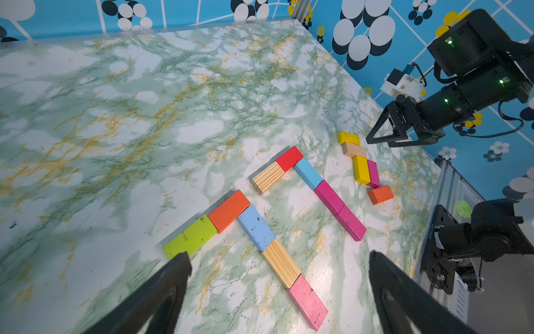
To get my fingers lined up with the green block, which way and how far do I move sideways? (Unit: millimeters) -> That's 113 millimeters left.
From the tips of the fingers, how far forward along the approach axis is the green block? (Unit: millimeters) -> It's 112 millimeters.
